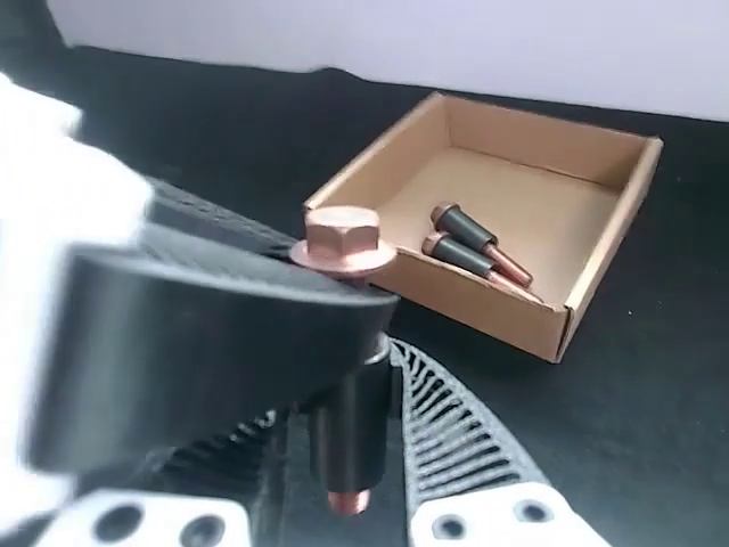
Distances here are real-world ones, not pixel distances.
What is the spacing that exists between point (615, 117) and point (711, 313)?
21.8 centimetres

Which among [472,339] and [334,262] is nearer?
[334,262]

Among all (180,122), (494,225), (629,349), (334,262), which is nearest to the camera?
(334,262)

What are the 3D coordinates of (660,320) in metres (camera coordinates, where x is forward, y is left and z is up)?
(0.278, -0.161, -0.029)

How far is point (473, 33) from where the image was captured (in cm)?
45.3

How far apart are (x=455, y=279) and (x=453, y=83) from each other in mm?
290

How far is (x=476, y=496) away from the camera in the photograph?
7.9 cm

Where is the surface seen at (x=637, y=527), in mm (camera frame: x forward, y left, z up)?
(204, -109, -103)

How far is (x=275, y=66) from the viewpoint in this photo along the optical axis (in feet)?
1.880

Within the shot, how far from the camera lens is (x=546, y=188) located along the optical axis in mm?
352

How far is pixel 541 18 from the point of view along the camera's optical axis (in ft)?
1.382

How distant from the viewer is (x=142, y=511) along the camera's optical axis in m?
0.074

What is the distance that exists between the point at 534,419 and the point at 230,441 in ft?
0.619

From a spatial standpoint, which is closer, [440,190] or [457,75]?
[440,190]

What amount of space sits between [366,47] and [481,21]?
11.7 cm

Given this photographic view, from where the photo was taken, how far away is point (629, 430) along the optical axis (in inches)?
9.23

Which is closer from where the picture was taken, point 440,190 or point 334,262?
point 334,262

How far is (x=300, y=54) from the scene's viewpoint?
0.547 m

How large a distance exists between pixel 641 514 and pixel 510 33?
37.6 cm

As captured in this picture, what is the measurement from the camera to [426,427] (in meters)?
0.098

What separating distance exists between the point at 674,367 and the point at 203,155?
0.399m

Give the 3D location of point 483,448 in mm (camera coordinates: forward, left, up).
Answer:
(91, -22, -32)

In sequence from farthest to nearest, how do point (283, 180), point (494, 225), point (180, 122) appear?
point (180, 122), point (283, 180), point (494, 225)
